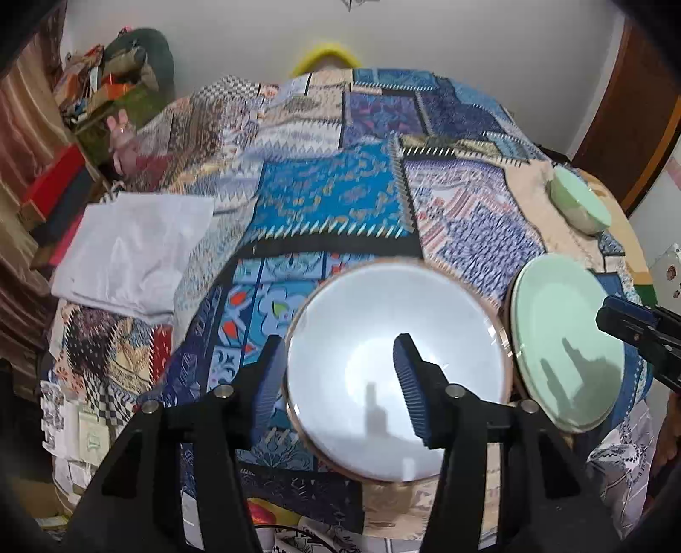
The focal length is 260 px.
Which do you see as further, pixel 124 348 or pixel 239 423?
pixel 124 348

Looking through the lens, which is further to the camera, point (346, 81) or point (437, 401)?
point (346, 81)

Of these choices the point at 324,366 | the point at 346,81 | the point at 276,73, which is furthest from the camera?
the point at 276,73

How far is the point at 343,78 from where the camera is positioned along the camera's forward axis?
594 mm

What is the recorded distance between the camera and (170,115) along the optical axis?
0.557 meters

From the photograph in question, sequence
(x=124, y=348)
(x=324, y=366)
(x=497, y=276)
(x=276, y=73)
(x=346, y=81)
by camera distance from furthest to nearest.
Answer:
(x=276, y=73), (x=346, y=81), (x=124, y=348), (x=497, y=276), (x=324, y=366)

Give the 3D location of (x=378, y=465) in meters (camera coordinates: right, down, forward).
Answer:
(0.019, 0.098, 0.109)

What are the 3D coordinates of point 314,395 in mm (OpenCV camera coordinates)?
(-14, 65, 131)

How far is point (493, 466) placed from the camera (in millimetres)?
138

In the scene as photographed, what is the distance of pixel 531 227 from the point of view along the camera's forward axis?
25.5 centimetres

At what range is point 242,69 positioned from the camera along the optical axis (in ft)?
3.298

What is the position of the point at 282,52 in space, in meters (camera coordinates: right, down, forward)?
(-0.301, -1.157, 0.961)

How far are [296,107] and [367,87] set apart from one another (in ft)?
0.703

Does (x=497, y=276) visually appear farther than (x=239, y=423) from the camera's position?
Yes

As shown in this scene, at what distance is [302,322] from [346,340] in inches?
1.17

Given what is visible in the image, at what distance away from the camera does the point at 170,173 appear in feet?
1.821

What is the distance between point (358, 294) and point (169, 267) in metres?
0.405

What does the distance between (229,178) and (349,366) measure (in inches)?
16.28

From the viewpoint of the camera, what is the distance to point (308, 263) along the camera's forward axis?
0.241 m

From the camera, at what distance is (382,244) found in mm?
255

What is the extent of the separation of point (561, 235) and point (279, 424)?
1.310ft

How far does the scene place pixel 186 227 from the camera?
41.8 cm

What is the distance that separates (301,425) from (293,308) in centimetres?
11.3
